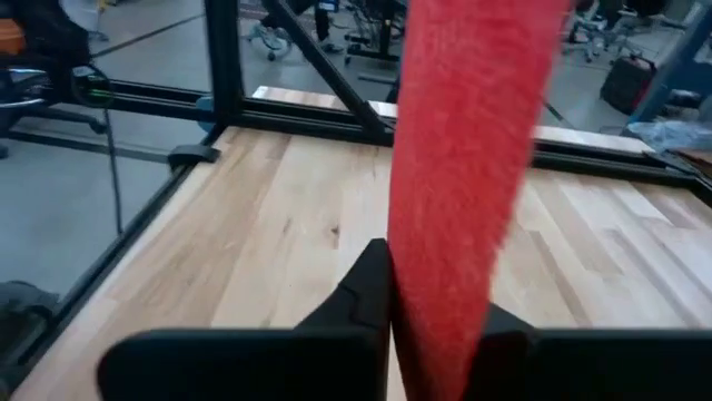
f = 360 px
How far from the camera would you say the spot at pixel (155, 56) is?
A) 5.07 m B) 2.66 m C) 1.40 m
B)
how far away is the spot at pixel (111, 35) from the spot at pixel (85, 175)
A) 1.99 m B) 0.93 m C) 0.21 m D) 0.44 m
A)
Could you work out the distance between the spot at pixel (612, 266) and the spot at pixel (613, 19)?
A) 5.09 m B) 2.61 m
A)
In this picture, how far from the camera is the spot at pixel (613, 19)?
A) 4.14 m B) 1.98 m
A)
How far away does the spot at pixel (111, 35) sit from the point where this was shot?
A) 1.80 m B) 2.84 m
B)
